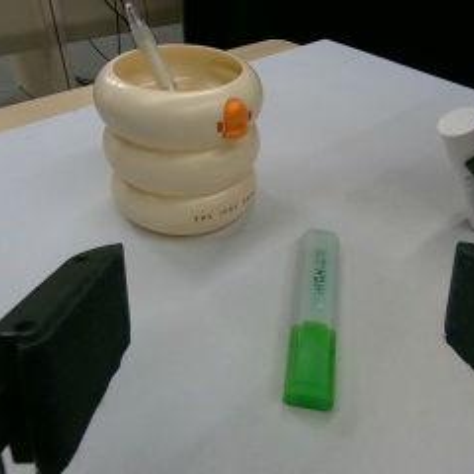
[request] Determine the physical width of the green highlighter.
[reply] 2.4 centimetres
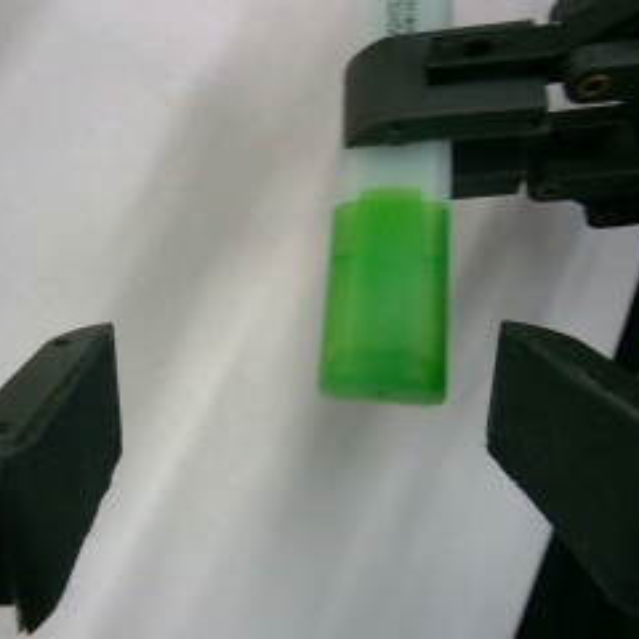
[request] Determine the physical width of the green cap.
1) 3.8 centimetres
2) 2.3 centimetres
[reply] 2) 2.3 centimetres
